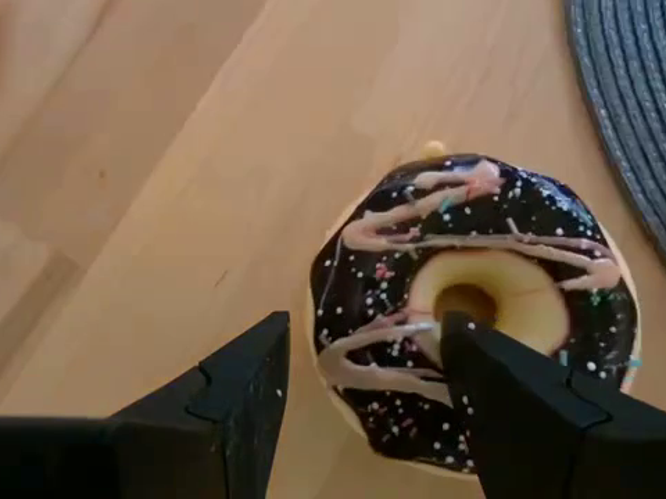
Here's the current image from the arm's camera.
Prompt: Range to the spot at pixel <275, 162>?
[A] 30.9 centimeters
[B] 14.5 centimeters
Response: B

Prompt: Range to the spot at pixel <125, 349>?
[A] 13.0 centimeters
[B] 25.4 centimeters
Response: A

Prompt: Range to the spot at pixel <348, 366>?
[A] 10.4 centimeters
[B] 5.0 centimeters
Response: A

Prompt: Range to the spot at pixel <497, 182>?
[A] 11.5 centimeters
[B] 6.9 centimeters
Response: A

